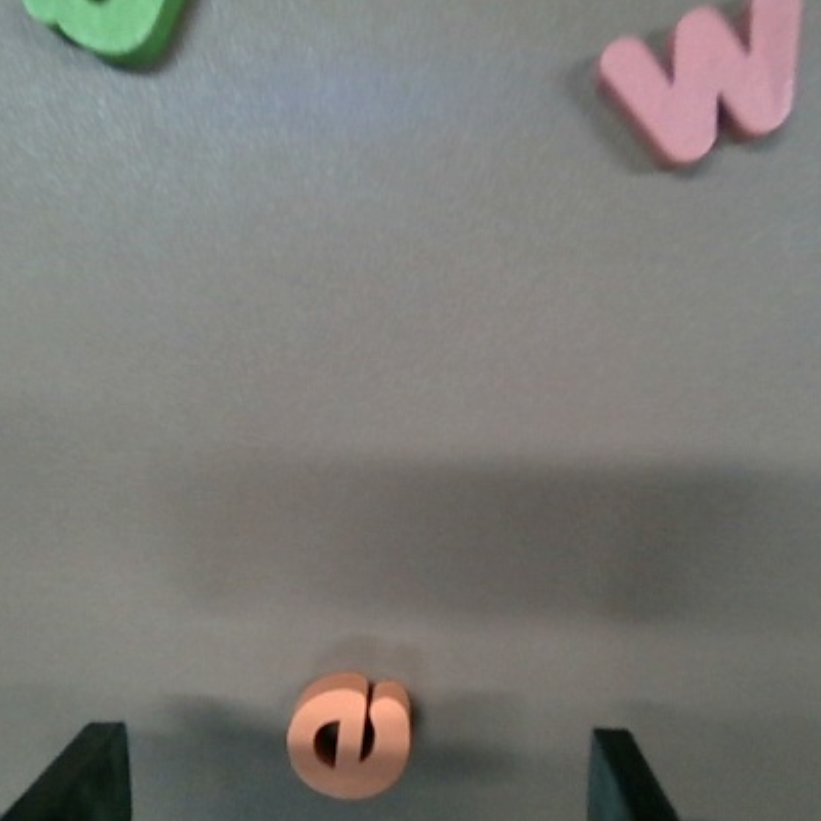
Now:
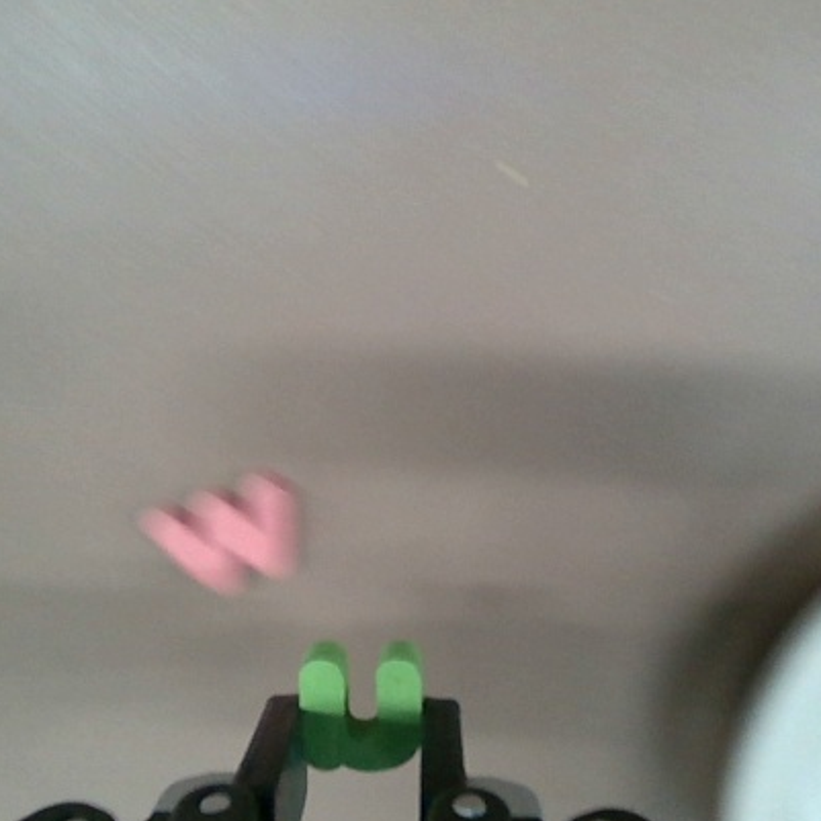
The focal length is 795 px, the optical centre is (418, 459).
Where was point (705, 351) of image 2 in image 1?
out of view
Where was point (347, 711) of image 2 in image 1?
moved
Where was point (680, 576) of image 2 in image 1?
out of view
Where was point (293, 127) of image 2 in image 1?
out of view
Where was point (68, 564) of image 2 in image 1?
[440, 142]
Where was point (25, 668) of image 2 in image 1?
[361, 313]
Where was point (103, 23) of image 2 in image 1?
out of view
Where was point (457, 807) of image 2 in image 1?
on the gripper
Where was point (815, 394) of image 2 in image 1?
out of view
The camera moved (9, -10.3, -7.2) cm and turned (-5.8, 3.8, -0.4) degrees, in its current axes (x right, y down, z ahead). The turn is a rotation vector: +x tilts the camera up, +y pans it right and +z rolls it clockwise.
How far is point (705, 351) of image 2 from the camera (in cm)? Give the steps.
In image 1: out of view, so can't triangulate
Estimated depth ≈ 20.8 cm
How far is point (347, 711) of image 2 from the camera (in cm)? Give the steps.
In image 1: it moved, so can't triangulate
Estimated depth ≈ 15.0 cm
